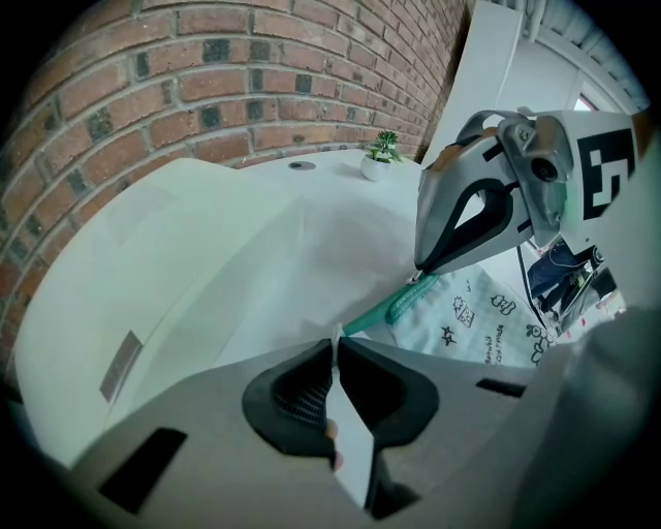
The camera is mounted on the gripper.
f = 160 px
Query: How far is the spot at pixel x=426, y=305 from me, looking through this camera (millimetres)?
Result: It's 115 mm away.
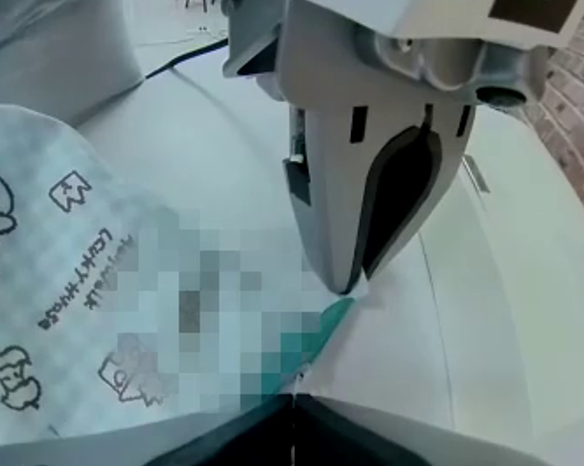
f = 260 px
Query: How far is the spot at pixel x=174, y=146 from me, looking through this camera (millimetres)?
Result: It's 201 mm away.
